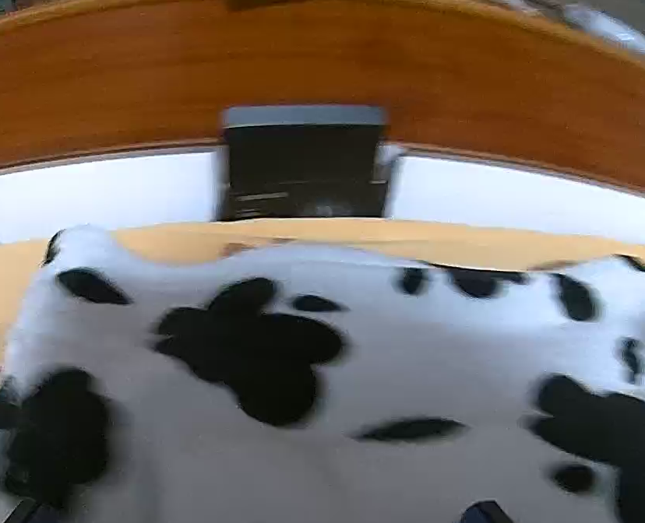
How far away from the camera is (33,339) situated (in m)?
0.17

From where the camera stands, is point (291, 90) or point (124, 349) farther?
point (291, 90)

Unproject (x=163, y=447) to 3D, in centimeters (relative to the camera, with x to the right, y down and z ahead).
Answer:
(-4.7, 5.5, 13.0)

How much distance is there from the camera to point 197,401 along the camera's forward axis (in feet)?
0.48

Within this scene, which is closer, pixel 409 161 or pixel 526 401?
pixel 526 401

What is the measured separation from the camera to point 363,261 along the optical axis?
0.24m

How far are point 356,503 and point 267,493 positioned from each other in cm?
2.6

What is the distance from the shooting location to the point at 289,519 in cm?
11.9

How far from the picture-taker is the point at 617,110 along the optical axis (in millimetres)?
318

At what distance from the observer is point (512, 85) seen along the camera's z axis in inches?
12.06

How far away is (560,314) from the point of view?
24.3 cm

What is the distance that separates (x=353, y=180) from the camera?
1.048 ft

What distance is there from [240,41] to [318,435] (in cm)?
23.8

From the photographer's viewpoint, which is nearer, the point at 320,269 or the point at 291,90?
the point at 320,269

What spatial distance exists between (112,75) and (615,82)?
0.35 metres

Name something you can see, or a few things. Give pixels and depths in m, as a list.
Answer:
- wooden headboard (266, 63): 0.287 m

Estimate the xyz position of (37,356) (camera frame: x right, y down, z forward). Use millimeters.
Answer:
(-107, 32, 156)

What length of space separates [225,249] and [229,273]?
6.5 centimetres
